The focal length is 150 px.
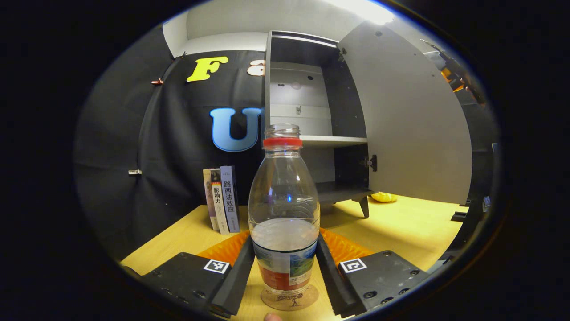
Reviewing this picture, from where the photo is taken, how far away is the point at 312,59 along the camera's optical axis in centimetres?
62.9

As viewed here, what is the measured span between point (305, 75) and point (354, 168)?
659 millimetres

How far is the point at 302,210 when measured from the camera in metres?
0.095

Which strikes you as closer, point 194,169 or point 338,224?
point 338,224

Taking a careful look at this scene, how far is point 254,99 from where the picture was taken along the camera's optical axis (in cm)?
80.7

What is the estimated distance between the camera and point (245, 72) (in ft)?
2.647

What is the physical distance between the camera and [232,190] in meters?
0.419

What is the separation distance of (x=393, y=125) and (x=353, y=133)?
0.709ft

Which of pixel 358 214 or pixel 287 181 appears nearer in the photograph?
pixel 287 181

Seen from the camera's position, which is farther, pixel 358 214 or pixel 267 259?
pixel 358 214

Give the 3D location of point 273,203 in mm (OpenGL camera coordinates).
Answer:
(-8, -32, -96)

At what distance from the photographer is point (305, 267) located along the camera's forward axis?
0.095 meters

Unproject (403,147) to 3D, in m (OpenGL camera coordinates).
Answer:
(0.332, 0.048, -0.295)

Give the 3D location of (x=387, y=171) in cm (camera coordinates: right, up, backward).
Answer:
(32.2, -3.1, -36.0)

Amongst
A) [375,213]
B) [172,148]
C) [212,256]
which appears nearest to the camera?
[212,256]

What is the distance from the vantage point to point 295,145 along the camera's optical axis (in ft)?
0.336

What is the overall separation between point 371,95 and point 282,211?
0.521 metres

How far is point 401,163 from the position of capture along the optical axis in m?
0.304

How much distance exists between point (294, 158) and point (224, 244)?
0.107 metres

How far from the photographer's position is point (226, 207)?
418 mm

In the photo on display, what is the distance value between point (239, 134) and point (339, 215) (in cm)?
70.0

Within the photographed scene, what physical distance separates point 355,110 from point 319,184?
40.2 cm

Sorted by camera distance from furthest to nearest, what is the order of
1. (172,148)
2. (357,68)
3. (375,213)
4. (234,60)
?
1. (234,60)
2. (172,148)
3. (375,213)
4. (357,68)
